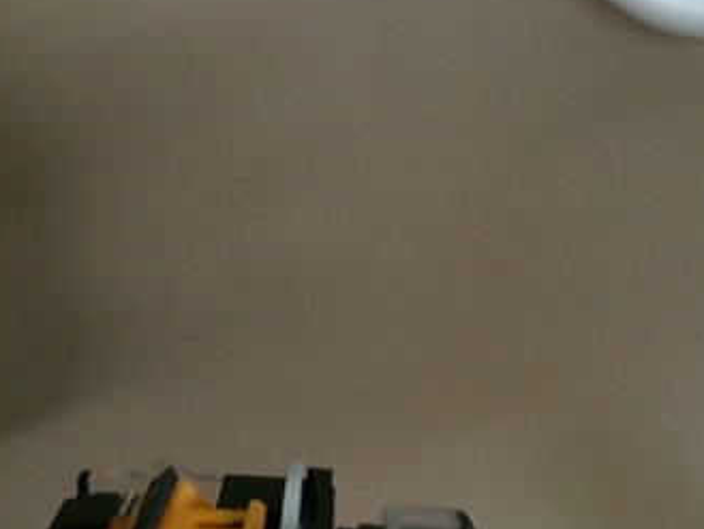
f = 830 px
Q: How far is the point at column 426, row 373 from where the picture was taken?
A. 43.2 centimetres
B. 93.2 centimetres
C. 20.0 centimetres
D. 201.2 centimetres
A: A
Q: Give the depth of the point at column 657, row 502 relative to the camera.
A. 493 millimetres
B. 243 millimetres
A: A
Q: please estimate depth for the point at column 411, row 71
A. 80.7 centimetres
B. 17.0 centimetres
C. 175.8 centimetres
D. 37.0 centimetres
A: D
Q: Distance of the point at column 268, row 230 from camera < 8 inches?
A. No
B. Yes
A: A
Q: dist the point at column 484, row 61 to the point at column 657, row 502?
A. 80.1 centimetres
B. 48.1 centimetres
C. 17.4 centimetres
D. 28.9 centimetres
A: D
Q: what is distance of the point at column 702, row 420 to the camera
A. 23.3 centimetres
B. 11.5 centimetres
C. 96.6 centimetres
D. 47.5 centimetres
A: D
